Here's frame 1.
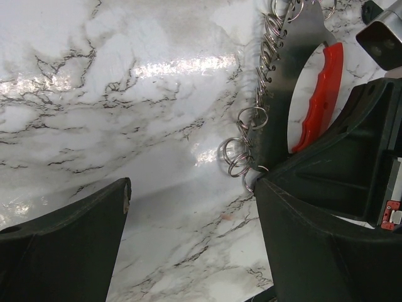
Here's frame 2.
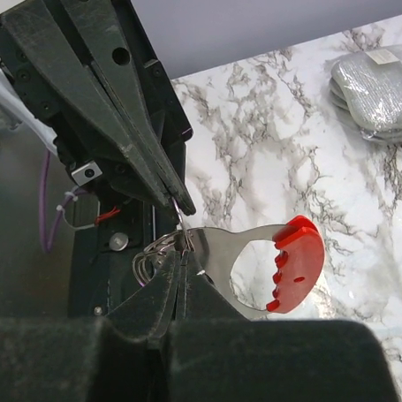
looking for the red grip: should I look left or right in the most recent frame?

Right

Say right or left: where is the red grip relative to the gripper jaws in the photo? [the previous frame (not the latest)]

Right

